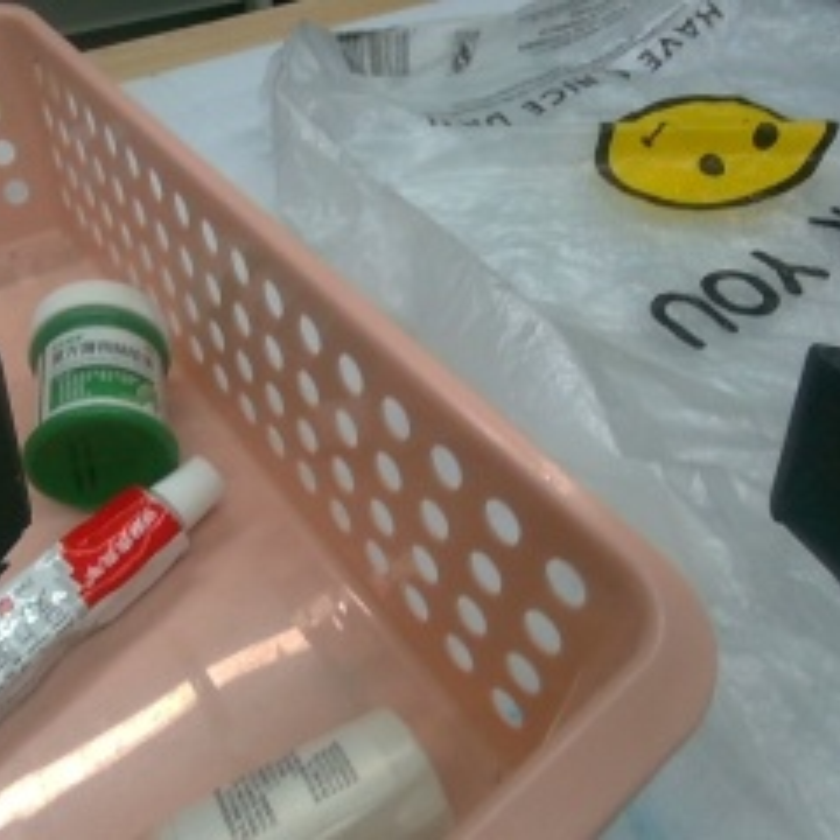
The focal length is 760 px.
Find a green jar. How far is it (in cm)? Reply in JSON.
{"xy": [92, 386], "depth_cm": 19.4}
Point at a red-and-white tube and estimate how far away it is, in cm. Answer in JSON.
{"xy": [33, 631], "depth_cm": 17.4}
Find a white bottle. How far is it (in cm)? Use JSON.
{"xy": [320, 789], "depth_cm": 13.7}
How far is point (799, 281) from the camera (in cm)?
28.9
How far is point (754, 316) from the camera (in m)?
0.275
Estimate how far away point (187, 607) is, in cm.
19.4
